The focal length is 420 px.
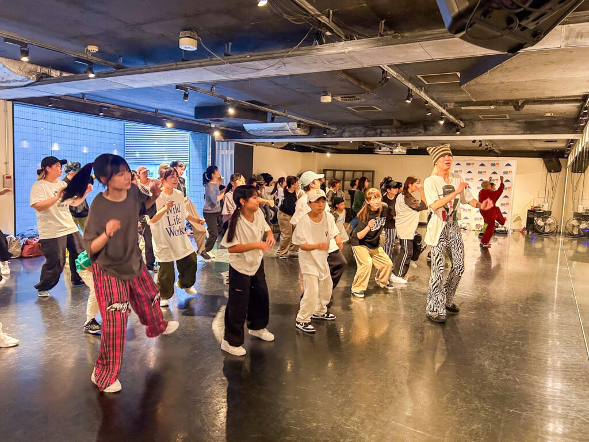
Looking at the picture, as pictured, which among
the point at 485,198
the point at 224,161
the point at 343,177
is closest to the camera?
the point at 485,198

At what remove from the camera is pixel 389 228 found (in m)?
6.32

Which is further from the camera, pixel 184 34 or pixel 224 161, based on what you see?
pixel 224 161

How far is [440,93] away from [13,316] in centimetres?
714

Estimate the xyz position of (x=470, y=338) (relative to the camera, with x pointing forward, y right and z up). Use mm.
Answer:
(4164, 1746, -1169)

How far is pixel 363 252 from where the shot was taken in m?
5.43

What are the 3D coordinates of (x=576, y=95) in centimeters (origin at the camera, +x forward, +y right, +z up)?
(679, 457, 204)

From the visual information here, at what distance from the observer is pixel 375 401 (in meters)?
2.88

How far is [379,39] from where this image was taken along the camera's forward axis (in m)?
3.99

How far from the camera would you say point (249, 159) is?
1415 centimetres

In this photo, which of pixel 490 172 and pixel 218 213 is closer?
pixel 218 213

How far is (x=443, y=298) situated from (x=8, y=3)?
531 centimetres

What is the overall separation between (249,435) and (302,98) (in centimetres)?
675

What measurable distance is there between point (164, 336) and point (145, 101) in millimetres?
6738

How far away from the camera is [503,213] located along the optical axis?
15141 millimetres

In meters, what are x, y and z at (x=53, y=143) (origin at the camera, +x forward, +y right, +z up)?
(8.89, -5.11, 1.65)

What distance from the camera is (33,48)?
5.50 meters

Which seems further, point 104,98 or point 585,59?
point 104,98

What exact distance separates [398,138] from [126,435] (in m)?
10.2

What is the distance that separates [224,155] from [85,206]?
7652 millimetres

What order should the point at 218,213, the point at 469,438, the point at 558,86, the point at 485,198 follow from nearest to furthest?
the point at 469,438 < the point at 558,86 < the point at 218,213 < the point at 485,198

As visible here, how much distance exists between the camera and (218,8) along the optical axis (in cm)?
401

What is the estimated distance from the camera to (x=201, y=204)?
1333cm
